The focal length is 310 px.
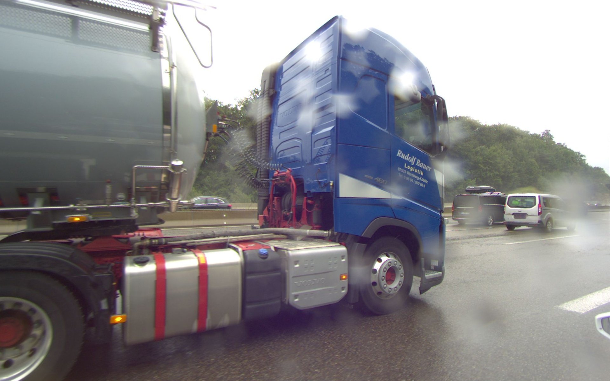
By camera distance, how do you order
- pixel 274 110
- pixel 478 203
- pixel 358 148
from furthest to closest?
pixel 478 203
pixel 274 110
pixel 358 148

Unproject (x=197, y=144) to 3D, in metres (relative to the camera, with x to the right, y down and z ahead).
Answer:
(-1.29, -0.54, 3.67)

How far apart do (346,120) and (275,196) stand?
4.74 ft

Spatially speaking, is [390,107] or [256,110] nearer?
[390,107]

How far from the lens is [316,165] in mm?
3556

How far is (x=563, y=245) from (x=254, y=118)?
10433 mm

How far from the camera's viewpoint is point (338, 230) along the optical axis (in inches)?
140

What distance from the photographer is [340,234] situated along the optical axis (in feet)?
11.8

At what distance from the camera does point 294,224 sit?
4127 mm

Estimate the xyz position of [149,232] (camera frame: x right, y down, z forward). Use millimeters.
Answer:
(-1759, 430, 3497)

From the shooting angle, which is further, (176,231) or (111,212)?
(176,231)

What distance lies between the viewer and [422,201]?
14.4ft

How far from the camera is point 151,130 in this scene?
2.81 metres

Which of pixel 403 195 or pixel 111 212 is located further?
pixel 403 195

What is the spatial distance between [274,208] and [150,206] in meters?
1.67

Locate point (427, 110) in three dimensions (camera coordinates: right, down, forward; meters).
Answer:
(1.65, -1.08, 4.29)

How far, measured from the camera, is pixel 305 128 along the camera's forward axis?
3.67m

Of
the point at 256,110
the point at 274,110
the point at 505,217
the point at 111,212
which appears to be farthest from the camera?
the point at 505,217

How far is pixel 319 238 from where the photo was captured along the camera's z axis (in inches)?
144

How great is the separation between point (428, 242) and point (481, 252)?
4.98 m

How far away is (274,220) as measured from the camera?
437 centimetres

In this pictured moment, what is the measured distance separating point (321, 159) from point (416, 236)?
179cm

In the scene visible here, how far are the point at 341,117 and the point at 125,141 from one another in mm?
2213
